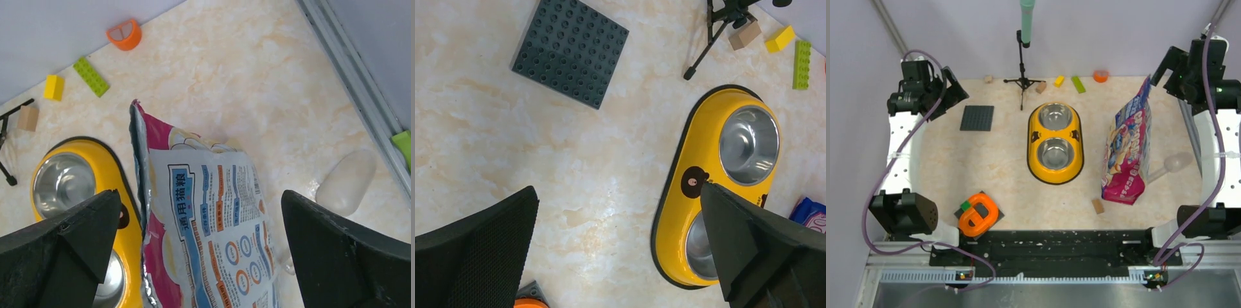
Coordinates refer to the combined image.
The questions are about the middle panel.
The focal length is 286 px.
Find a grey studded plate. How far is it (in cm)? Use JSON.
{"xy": [570, 48], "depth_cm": 39.3}
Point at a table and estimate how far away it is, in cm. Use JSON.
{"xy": [437, 127], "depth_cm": 34.6}
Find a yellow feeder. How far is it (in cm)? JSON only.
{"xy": [707, 147], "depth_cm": 46.0}
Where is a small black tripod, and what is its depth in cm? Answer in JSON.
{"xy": [721, 16], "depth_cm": 43.8}
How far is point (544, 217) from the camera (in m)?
0.406
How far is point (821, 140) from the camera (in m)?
0.629
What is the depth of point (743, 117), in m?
0.505
